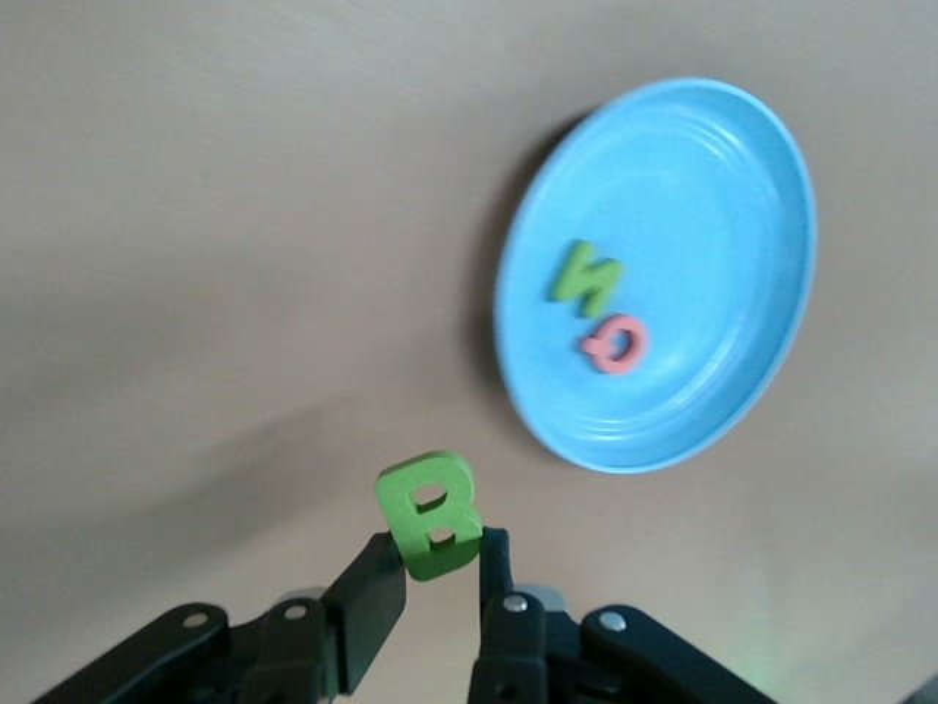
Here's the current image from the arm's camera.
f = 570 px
Length of the straight line joining the small green foam letter at column 428, row 556 and the blue plate at column 679, row 184, in cm? Round it. Don't use digits.
twenty-three centimetres
Which lies at the greater depth: the small green foam letter at column 428, row 556 or the blue plate at column 679, row 184?
the blue plate
Would a ruler show the small green foam letter at column 428, row 556 as wider than 1 centimetre?
yes
